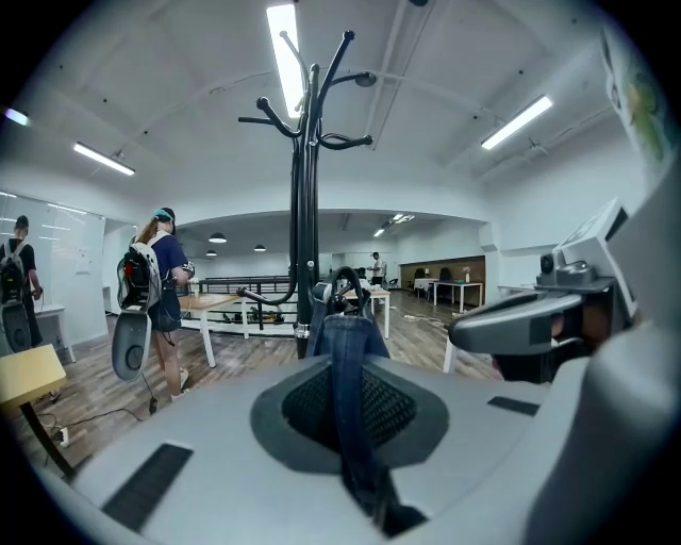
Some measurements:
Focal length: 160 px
**Do you see a stand anywhere?**
Yep.

**Which is farther out, the spot at pixel 368,247 or the spot at pixel 384,165?**
The spot at pixel 368,247.

**Report the depth value at the spot at pixel 270,238. [centimetres] Roughly is fine. Spell it out.**
Four hundred ten centimetres.

